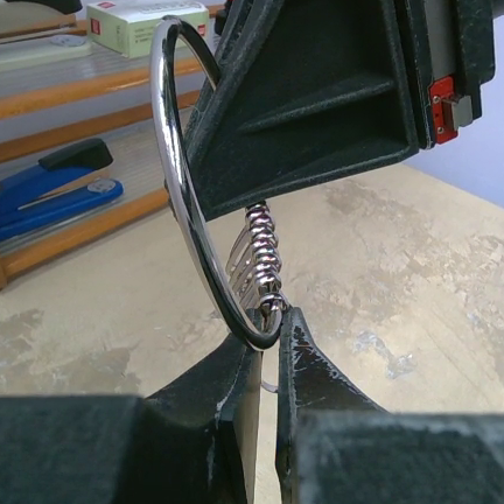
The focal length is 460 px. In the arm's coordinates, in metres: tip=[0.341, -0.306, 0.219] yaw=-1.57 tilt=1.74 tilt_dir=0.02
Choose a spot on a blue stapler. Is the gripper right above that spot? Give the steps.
Blue stapler: pixel (25, 203)
Spot straight below the gripper: (273, 319)
Error right in the picture ≈ -0.228 m
Error up in the picture ≈ 0.258 m
Picture right, in the arm's axes = (cos(yaw), sin(yaw)) = (cos(-1.57), sin(-1.57)) = (0.001, -1.000)
Picture up, in the arm's axes = (-sin(yaw), cos(yaw)) = (1.000, 0.001)
Move = error right × picture right + error up × picture up = -0.228 × (0.001, -1.000) + 0.258 × (1.000, 0.001) = (0.258, 0.228) m
New position = tip + move = (0.341, -0.306) + (0.258, 0.228) = (0.599, -0.078) m
Length of the move = √(0.258² + 0.228²) = 0.344 m
Lined up (within 0.02 m)? 0.344 ≥ 0.02, so no
